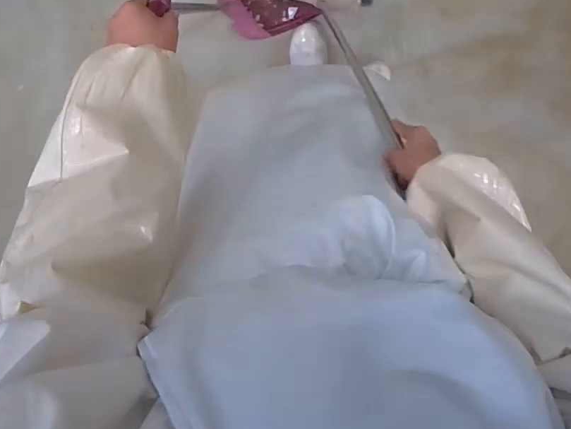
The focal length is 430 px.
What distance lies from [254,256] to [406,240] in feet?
0.437

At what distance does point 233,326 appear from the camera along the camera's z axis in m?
0.247

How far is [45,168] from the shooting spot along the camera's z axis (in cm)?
34.3

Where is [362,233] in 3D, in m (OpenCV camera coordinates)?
(0.065, 0.017, 0.367)

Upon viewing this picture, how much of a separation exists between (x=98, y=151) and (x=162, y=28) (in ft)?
0.555

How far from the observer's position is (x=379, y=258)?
0.363m

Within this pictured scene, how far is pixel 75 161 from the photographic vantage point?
336mm

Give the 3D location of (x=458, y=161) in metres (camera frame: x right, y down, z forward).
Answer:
(0.186, -0.053, 0.438)

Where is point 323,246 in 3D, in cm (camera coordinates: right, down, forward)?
(3.1, 2.7, 35.8)

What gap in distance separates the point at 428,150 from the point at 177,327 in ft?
1.271

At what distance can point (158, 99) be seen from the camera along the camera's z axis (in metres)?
0.362

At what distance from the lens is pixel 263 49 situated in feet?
3.391

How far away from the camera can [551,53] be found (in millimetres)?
1061

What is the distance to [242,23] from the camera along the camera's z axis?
101.9 centimetres

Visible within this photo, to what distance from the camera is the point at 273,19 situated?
3.505 feet
